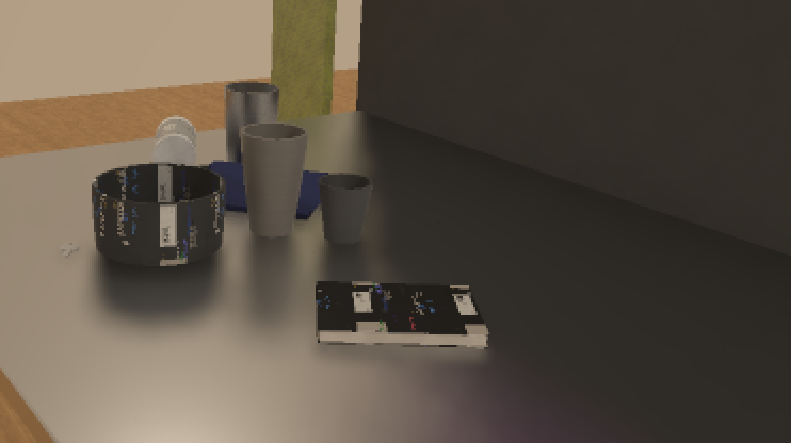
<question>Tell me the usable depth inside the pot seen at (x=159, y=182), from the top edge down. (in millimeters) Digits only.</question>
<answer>77</answer>
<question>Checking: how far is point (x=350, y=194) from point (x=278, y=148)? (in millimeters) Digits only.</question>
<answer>112</answer>
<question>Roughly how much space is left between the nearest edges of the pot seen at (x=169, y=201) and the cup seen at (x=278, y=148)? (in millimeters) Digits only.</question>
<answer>30</answer>
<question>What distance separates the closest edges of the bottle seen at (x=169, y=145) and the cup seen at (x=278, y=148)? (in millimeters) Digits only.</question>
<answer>218</answer>
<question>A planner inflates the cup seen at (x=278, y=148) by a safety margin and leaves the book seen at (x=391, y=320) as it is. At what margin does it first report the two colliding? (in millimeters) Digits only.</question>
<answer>175</answer>
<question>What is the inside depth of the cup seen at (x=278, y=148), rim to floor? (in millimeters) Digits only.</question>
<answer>133</answer>
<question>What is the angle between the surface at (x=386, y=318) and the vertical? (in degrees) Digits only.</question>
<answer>90</answer>
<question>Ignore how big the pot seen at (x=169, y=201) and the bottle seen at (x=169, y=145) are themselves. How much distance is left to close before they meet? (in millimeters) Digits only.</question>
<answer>189</answer>
